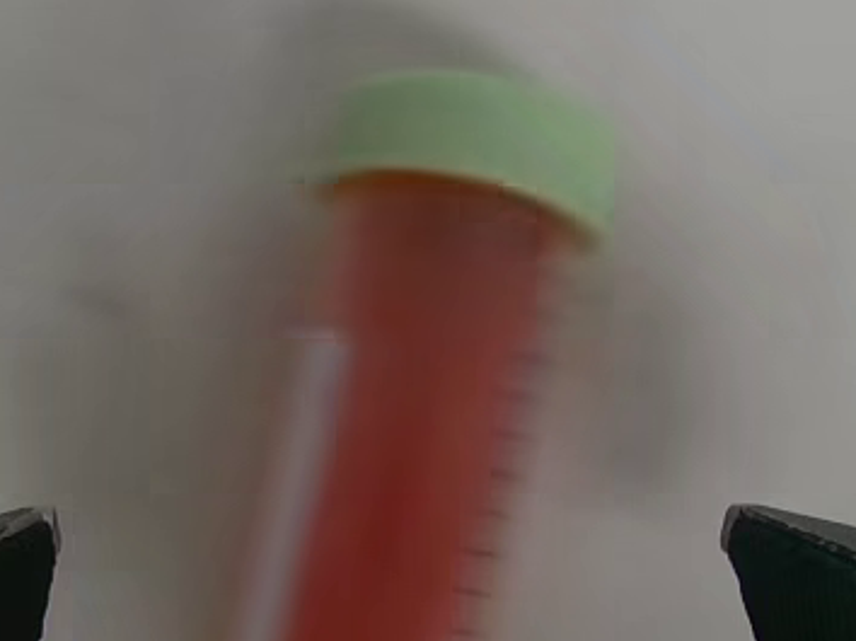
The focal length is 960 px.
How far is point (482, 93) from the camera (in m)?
0.10
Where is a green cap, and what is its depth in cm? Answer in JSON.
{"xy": [467, 126], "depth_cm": 10.2}
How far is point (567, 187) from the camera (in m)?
0.11
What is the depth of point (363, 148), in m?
0.11
